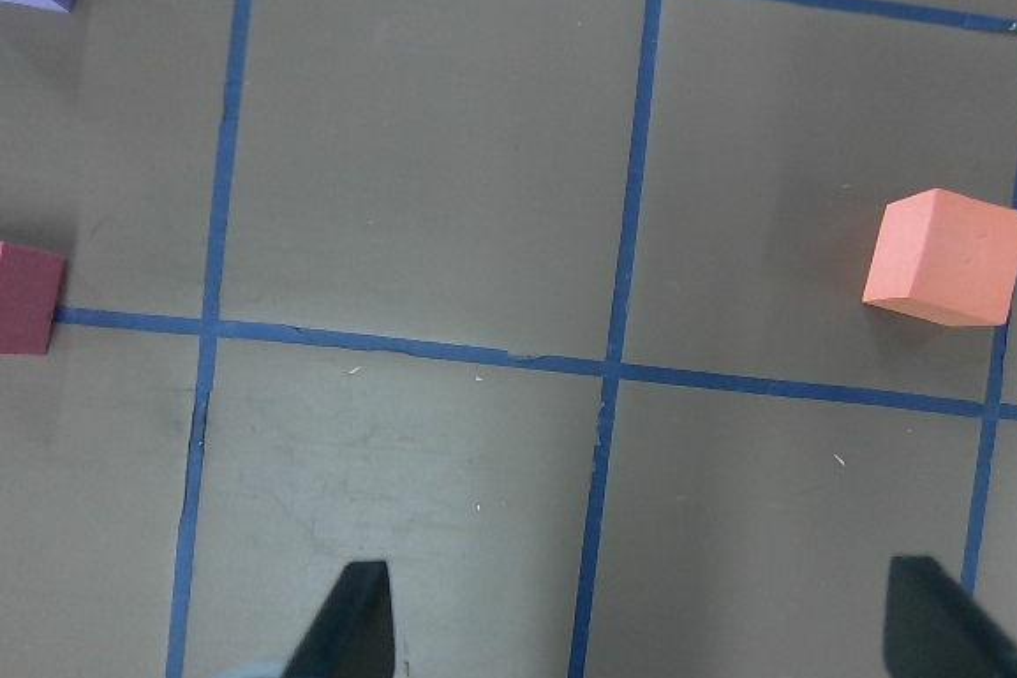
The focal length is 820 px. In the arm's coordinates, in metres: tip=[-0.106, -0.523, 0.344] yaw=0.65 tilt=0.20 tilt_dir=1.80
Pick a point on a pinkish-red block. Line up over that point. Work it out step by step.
Pinkish-red block: pixel (23, 298)
Going straight down, the gripper lands at: (565, 430)
Offset right in the picture ~ -0.296 m
Offset up in the picture ~ 0.080 m
Picture right, in the arm's axes = (cos(yaw), sin(yaw)) = (cos(0.65), sin(0.65)) = (0.796, 0.605)
Picture up, in the arm's axes = (-sin(yaw), cos(yaw)) = (-0.605, 0.796)
Move = offset right * picture right + offset up * picture up = -0.296 * (0.796, 0.605) + 0.080 * (-0.605, 0.796) = (-0.284, -0.115) m
Target = tip + move = (-0.106, -0.523) + (-0.284, -0.115) = (-0.390, -0.638) m
Distance to move = sqrt((-0.284)**2 + (-0.115)**2) = 0.306 m
Lined up before moving (within 0.02 m)? 0.306 >= 0.02, so no
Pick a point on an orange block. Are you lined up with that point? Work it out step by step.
Orange block: pixel (945, 257)
Going straight down, the gripper lands at: (565, 430)
Offset right in the picture ~ 0.205 m
Offset up in the picture ~ 0.095 m
Picture right, in the arm's axes = (cos(yaw), sin(yaw)) = (cos(0.65), sin(0.65)) = (0.796, 0.605)
Picture up, in the arm's axes = (-sin(yaw), cos(yaw)) = (-0.605, 0.796)
Move = offset right * picture right + offset up * picture up = 0.205 * (0.796, 0.605) + 0.095 * (-0.605, 0.796) = (0.106, 0.200) m
Target = tip + move = (-0.106, -0.523) + (0.106, 0.200) = (0.000, -0.323) m
Distance to move = sqrt(0.106**2 + 0.200**2) = 0.226 m
Lined up (within 0.02 m)? 0.226 >= 0.02, so no
